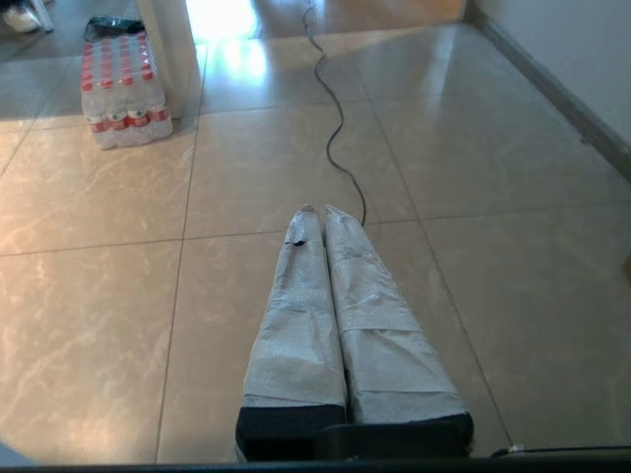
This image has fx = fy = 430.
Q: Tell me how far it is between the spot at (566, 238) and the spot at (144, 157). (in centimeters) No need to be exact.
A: about 120 cm
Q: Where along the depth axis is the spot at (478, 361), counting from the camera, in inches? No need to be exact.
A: about 33 in
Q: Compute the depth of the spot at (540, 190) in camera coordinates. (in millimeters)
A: about 1204 mm
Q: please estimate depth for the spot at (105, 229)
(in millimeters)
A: about 1096 mm
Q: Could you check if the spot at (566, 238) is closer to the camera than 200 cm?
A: yes
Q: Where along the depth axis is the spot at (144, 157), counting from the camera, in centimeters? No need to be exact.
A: about 132 cm
